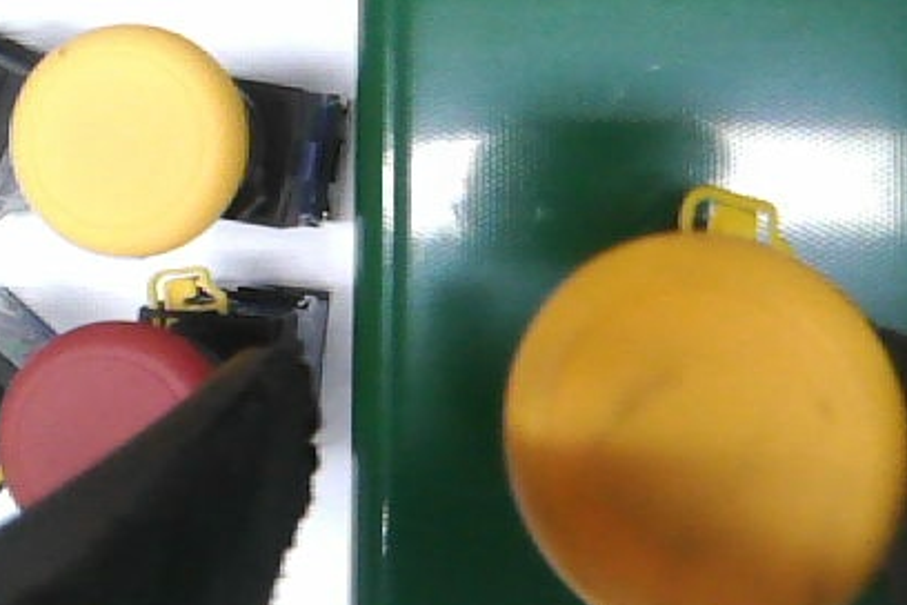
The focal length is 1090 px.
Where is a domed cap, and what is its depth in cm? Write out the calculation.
Position in the image: (708, 441)
Opposite edges: (554, 571), (863, 313)
Span in the image = sqrt((863 - 554)^2 + (571 - 313)^2) = 403 px
True span: about 4.1 cm
Distance = focal length * true span / span in the image = 1090 * 4.1 / 403 = 11.1 cm
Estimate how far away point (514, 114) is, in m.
0.182
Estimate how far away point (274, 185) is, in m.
0.213
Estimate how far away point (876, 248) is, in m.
0.179
